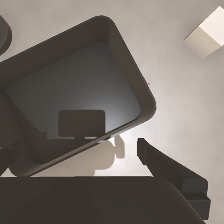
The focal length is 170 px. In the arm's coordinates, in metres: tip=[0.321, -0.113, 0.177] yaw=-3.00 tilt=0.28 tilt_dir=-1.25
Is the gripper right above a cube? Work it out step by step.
Cube: pixel (213, 32)
Spot straight below the gripper: (88, 137)
Error right in the image ≈ 0.205 m
Error up in the image ≈ 0.169 m
Image right, in the arm's axes = (cos(yaw), sin(yaw)) = (cos(-3.00), sin(-3.00)) = (-0.990, -0.141)
Image up, in the arm's axes = (-sin(yaw), cos(yaw)) = (0.141, -0.990)
Move = error right × image right + error up × image up = 0.205 × (-0.990, -0.141) + 0.169 × (0.141, -0.990) = (-0.179, -0.196) m
Goal = tip + move = (0.321, -0.113) + (-0.179, -0.196) = (0.142, -0.309) m
Length of the move = √((-0.179)² + (-0.196)²) = 0.265 m
Lined up (within 0.02 m)? 0.265 ≥ 0.02, so no
